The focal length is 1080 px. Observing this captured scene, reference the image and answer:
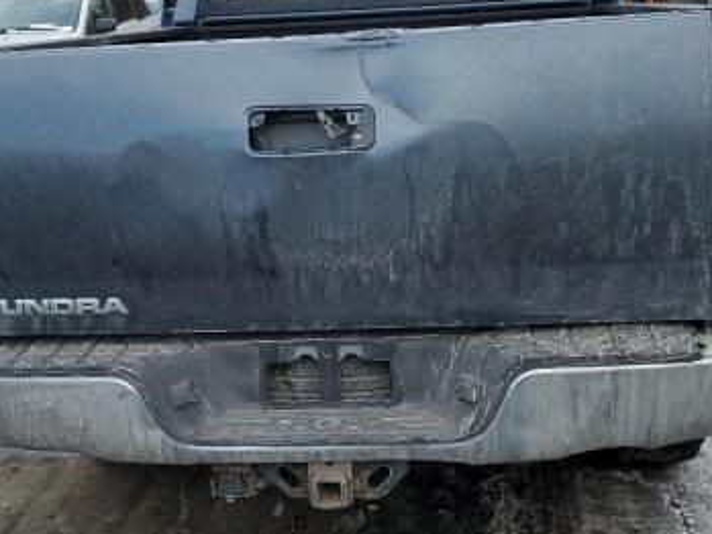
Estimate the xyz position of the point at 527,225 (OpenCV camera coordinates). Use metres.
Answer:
(0.42, -0.10, 2.66)

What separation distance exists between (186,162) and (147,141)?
11 centimetres

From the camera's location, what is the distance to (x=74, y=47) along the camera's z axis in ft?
9.24

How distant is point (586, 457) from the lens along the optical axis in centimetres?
399

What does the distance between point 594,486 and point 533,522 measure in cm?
36

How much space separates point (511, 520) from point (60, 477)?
67.8 inches

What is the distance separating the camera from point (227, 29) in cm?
423

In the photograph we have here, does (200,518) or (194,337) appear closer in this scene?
(194,337)

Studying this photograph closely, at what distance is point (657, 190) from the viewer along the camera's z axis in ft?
8.64

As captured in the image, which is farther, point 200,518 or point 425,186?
point 200,518

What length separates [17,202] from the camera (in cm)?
276

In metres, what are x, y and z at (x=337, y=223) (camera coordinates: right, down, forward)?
(-0.05, -0.11, 2.68)

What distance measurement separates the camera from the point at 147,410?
106 inches

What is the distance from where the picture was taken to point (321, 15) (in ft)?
14.8

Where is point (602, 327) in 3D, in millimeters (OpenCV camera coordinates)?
(633, 154, 2757)

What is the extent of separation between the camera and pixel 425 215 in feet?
8.73

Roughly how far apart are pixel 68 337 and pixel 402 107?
1.10m

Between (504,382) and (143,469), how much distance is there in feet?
6.52

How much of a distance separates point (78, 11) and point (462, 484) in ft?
32.1

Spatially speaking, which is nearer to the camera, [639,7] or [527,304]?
[527,304]

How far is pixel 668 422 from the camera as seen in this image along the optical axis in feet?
8.71
